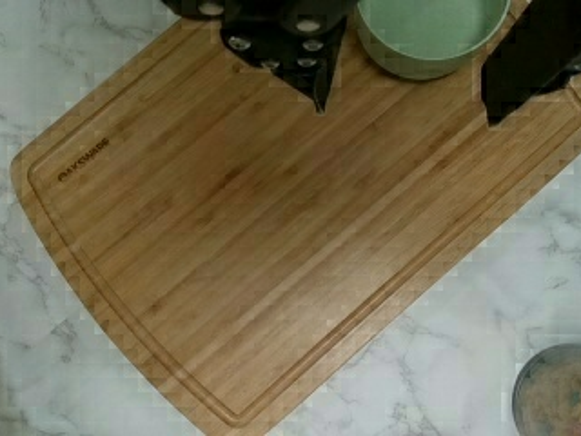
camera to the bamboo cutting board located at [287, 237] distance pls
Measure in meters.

0.44 m.

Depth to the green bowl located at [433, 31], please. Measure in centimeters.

45 cm.

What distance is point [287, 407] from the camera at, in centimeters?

43 cm.

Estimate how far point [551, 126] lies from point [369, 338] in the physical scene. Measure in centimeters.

22 cm.

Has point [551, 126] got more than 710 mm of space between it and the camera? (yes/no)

No.

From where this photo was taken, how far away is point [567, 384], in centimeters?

36 cm.

